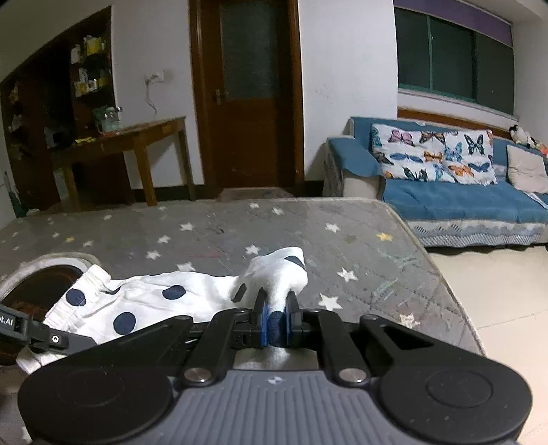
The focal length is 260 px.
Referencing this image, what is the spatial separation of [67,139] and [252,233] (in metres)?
3.828

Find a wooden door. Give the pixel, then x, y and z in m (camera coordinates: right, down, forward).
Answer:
(246, 95), at (-0.239, -1.117, 2.125)

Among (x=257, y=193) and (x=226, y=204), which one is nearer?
(x=226, y=204)

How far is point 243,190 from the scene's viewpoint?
2415 mm

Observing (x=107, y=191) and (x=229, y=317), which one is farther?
(x=107, y=191)

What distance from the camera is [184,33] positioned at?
1.663 m

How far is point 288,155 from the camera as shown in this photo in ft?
7.632

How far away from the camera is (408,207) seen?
1.252 m

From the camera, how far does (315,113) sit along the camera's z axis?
1.938 meters

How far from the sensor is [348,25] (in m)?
1.552

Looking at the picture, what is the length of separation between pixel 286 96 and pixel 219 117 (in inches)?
24.34

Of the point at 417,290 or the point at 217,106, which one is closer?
the point at 417,290

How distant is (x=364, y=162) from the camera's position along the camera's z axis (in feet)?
4.179

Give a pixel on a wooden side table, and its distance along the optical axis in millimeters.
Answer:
(133,141), 1354 millimeters

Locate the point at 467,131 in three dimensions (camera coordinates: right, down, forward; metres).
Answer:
(1.554, -0.759, 1.621)

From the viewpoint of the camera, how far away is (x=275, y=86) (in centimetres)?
207.2

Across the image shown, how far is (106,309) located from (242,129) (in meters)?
2.261

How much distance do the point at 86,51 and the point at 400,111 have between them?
10.140ft

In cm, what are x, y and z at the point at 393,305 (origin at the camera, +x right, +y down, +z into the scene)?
(13.0, 8.8, 25.4)
